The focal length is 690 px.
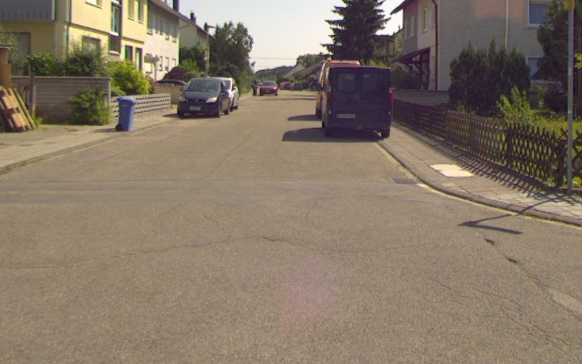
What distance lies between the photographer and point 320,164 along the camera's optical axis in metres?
12.3

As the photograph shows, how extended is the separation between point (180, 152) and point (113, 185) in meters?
4.59

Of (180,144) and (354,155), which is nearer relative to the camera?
(354,155)

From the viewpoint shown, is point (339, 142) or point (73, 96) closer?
point (339, 142)

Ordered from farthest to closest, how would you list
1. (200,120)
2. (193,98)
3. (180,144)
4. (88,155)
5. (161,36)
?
(161,36) > (193,98) > (200,120) > (180,144) > (88,155)

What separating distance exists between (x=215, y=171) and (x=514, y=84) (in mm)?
14832

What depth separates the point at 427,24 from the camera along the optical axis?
36665 millimetres

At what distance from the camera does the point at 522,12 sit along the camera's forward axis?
32.2m

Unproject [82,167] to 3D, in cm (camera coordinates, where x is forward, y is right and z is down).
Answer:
(1207, -346, -26)

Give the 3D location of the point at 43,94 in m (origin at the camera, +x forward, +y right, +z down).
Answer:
(23.52, -8.11, -2.83)

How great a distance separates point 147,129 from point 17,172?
9.48 metres

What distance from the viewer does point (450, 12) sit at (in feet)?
106

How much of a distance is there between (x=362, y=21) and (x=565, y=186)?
54627 mm

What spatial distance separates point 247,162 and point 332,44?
51521 mm

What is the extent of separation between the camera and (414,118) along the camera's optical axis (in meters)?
22.2

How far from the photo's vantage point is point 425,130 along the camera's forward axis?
19616mm

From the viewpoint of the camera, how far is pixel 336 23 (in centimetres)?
6364

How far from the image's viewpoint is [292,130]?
66.2 ft

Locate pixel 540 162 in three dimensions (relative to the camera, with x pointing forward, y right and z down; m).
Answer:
(10.15, 3.73, -0.27)

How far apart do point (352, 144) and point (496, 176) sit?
19.8 feet

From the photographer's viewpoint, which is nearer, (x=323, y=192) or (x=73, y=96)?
(x=323, y=192)

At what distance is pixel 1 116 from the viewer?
19595 millimetres

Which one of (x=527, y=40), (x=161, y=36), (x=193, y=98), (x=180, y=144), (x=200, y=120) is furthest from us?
(x=161, y=36)
